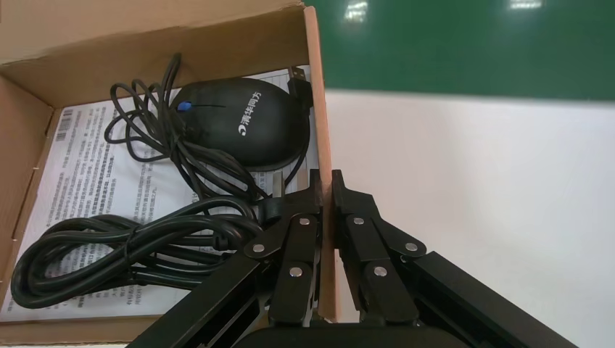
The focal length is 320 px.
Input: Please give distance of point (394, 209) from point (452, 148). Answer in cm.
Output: Around 7.1 cm.
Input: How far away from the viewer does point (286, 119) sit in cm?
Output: Around 19.6 cm.
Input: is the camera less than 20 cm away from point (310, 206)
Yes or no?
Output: Yes.
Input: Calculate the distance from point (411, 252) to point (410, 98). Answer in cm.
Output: Around 22.8 cm.
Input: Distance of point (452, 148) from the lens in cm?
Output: Around 26.6 cm.
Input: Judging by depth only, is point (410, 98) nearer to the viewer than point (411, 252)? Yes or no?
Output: No.
